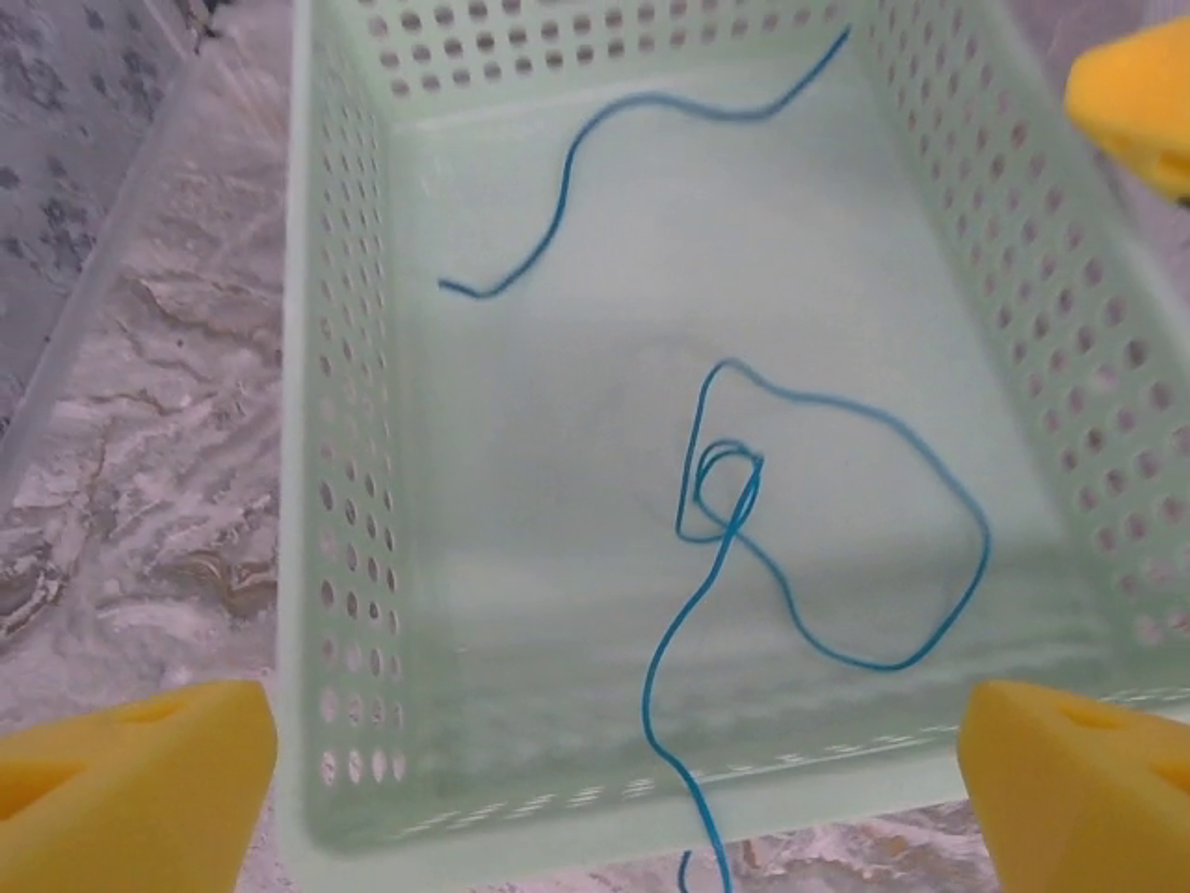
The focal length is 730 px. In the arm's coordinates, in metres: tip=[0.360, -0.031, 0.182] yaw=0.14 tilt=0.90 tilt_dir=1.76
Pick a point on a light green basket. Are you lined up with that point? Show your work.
Light green basket: pixel (354, 559)
Spot straight below the gripper: (644, 773)
Error right in the image ≈ -0.088 m
Error up in the image ≈ 0.059 m
Image right, in the arm's axes = (cos(yaw), sin(yaw)) = (cos(0.14), sin(0.14)) = (0.990, 0.140)
Image up, in the arm's axes = (-sin(yaw), cos(yaw)) = (-0.140, 0.990)
Move = error right × image right + error up × image up = -0.088 × (0.990, 0.140) + 0.059 × (-0.140, 0.990) = (-0.095, 0.046) m
New position = tip + move = (0.360, -0.031) + (-0.095, 0.046) = (0.265, 0.015) m
Distance to move = √((-0.095)² + 0.046²) = 0.106 m
Lined up (within 0.02 m)? 0.106 ≥ 0.02, so no
